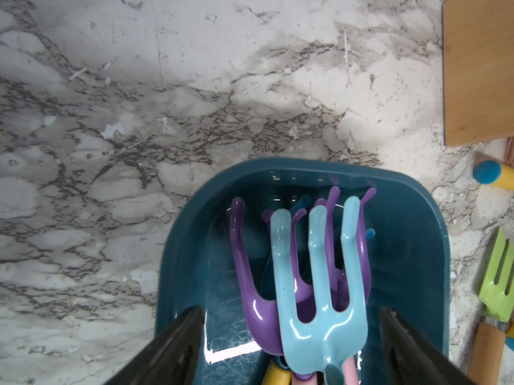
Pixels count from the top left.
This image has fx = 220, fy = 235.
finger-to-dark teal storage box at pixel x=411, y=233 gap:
10.3 centimeters.
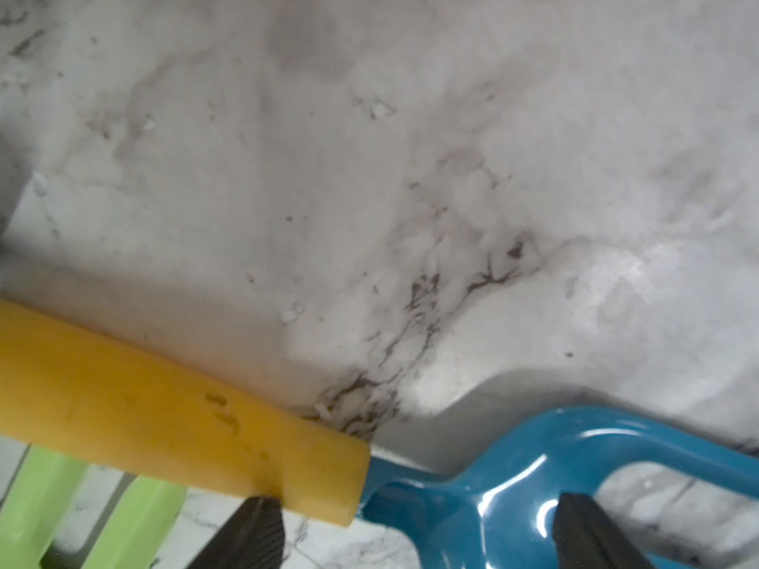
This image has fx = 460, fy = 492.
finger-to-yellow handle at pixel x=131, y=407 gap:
6.3 centimeters.
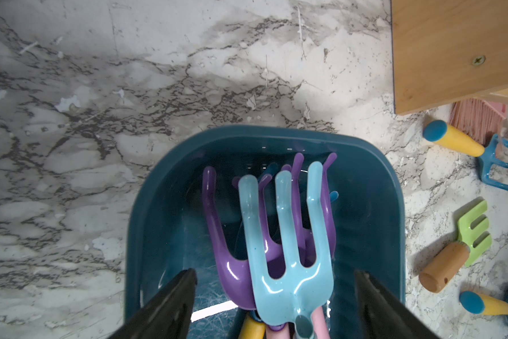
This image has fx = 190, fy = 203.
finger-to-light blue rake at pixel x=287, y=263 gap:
2.0 centimeters.
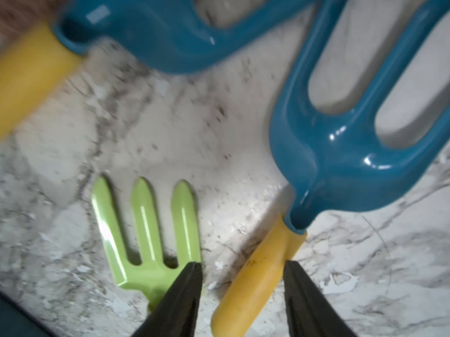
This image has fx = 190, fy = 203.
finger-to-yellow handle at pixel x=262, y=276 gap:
1.9 centimeters.
